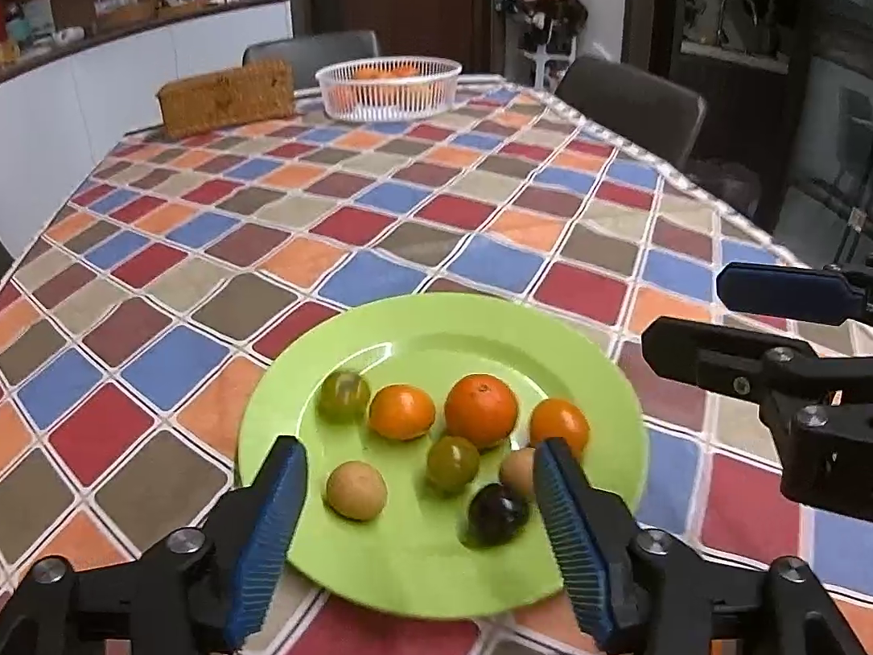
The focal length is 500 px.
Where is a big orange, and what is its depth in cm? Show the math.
Position in the image: (480, 410)
Edges: (447, 394), (515, 426)
Apparent size = √((515 − 447)² + (426 − 394)²) = 75 px
Physical size ≈ 3.8 cm
Distance = focal length × physical size ÷ apparent size = 500 × 3.8 ÷ 75 = 25.3 cm
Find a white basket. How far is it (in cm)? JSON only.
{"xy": [388, 88], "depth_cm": 74.0}
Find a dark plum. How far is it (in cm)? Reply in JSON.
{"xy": [496, 516], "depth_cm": 20.4}
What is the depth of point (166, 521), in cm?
22.4
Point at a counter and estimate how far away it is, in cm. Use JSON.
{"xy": [346, 225], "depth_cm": 47.1}
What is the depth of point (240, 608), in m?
0.071
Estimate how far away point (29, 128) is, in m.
1.076
